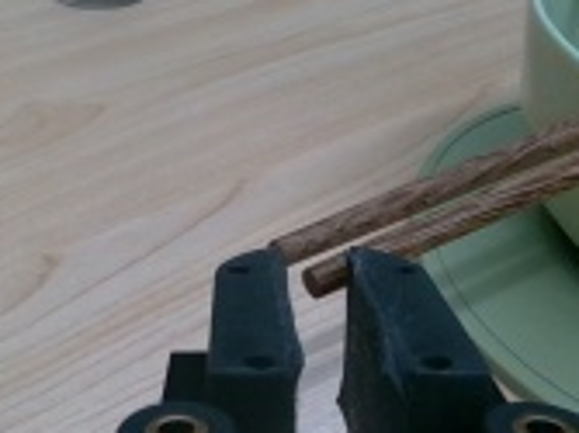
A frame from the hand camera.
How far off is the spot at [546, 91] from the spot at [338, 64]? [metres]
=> About 0.126 metres.
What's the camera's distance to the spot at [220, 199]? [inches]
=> About 9.2 inches.
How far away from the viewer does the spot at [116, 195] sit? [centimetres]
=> About 23.1 centimetres.
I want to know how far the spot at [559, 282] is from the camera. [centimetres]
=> About 20.9 centimetres.
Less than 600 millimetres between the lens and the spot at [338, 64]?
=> Yes.
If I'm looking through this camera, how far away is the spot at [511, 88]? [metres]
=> About 0.294 metres.
